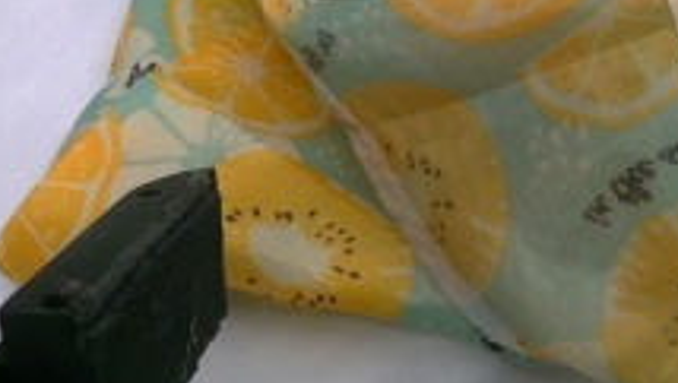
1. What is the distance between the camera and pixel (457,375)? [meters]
Around 0.145 meters.
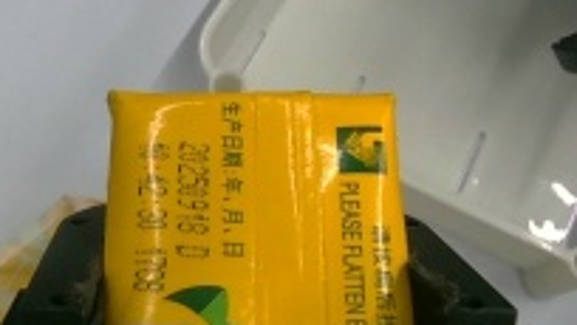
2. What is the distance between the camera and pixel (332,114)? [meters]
Around 0.091 meters.
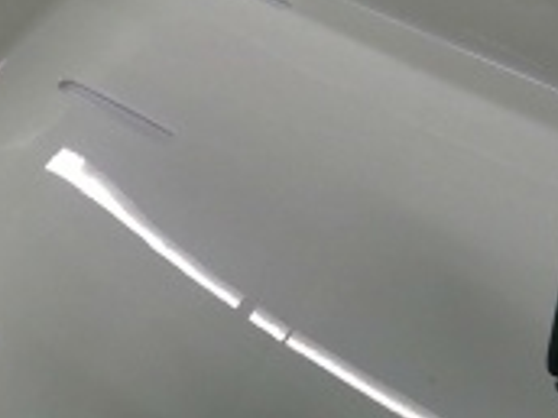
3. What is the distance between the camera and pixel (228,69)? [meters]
Around 0.182 meters.
